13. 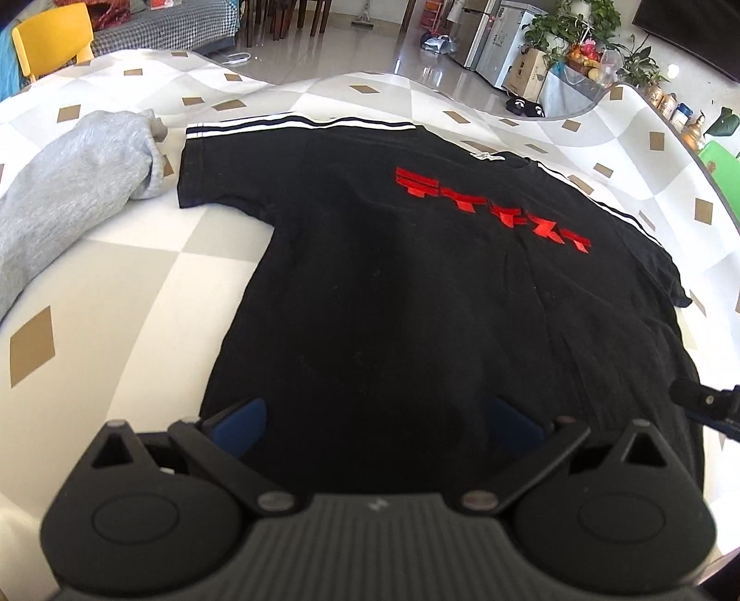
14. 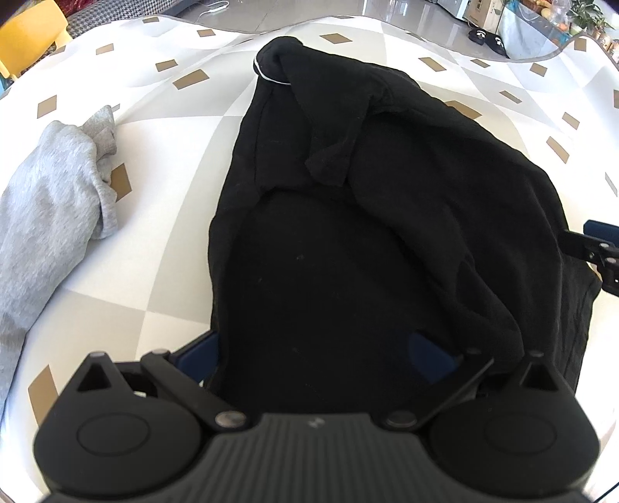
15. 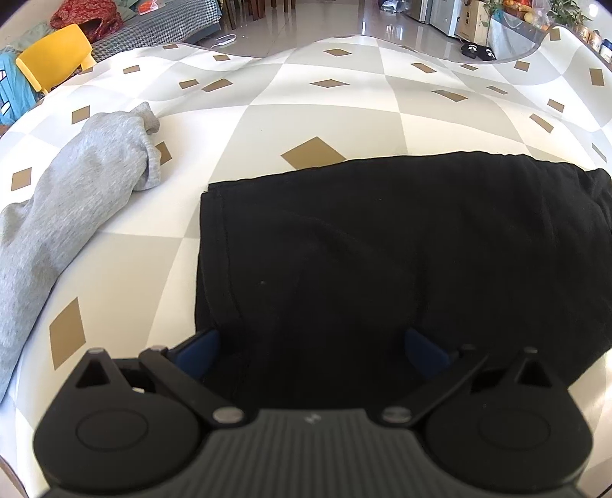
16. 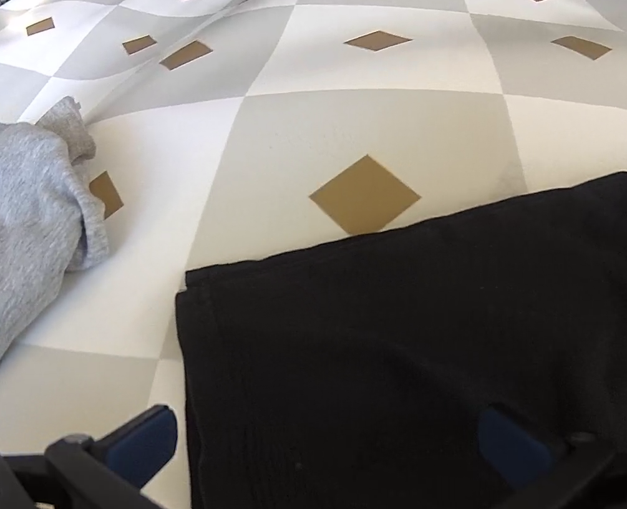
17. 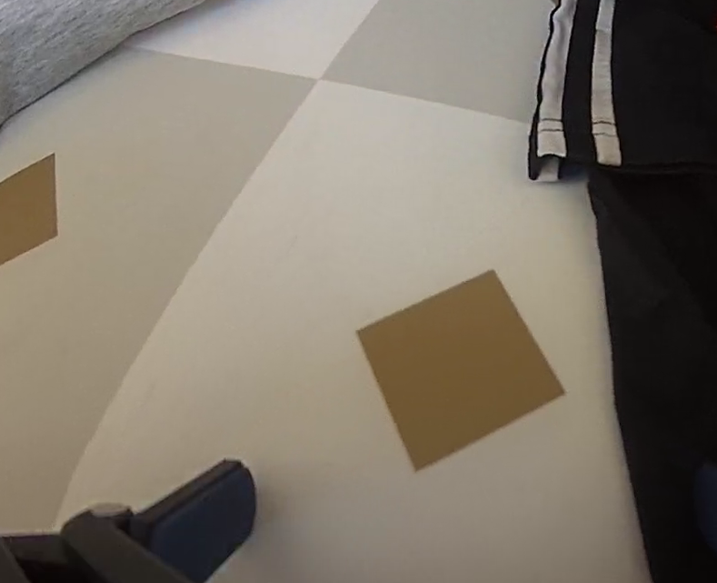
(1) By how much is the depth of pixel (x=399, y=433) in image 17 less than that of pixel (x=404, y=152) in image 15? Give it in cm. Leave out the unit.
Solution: 7.9
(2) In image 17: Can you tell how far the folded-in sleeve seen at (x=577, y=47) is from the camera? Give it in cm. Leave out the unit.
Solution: 21.5
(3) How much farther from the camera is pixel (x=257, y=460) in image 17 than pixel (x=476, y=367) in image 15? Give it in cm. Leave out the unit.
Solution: 8.8
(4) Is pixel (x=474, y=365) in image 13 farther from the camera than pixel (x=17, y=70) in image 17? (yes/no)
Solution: No.
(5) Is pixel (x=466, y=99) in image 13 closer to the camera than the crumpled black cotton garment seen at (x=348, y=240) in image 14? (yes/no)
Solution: No.
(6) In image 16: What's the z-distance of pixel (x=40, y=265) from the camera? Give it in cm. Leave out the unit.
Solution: 20.4
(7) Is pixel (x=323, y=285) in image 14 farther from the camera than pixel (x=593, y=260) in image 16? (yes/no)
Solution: No.
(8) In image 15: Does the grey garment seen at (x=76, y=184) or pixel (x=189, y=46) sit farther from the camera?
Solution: pixel (x=189, y=46)
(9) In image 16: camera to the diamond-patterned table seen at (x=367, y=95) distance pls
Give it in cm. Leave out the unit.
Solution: 29.1
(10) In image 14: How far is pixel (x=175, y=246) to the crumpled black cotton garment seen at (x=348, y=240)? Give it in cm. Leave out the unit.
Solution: 10.9
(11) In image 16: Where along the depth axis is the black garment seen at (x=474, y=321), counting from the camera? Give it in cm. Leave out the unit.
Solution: 17.9
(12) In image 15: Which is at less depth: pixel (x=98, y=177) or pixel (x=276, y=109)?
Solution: pixel (x=98, y=177)
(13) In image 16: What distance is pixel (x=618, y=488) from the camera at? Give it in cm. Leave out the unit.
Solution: 7.1
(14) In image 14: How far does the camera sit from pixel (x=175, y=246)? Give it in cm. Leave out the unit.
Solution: 16.9
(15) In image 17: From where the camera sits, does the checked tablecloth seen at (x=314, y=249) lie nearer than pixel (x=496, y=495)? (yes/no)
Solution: No.
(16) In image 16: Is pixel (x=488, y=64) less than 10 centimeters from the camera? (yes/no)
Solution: No.
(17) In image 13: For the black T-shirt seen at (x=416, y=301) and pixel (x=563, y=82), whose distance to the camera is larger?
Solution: pixel (x=563, y=82)
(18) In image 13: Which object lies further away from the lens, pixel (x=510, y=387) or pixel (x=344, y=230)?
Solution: pixel (x=344, y=230)
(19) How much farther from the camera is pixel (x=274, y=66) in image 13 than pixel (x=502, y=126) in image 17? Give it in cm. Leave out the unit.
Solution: 113.7
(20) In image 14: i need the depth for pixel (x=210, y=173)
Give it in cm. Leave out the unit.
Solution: 19.3
